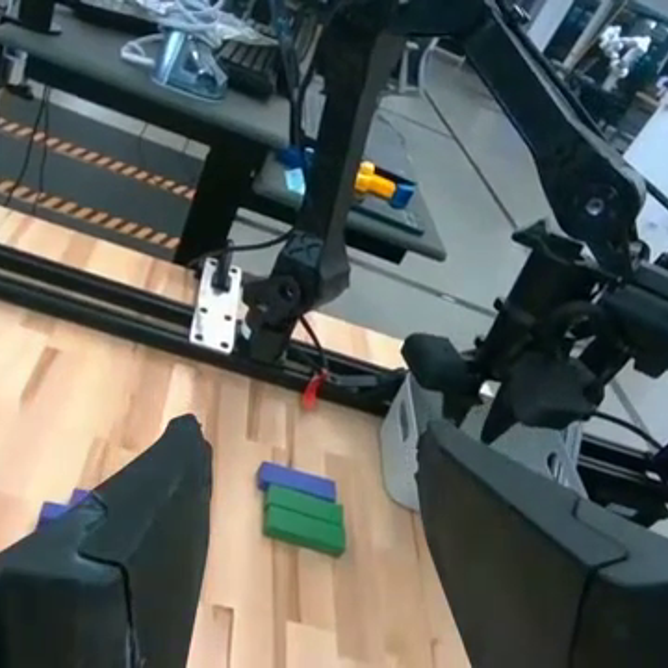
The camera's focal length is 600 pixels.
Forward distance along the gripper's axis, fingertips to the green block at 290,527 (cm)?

34.5

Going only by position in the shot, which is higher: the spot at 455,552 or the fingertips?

the fingertips

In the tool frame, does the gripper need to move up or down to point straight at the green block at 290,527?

down

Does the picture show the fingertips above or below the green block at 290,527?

above

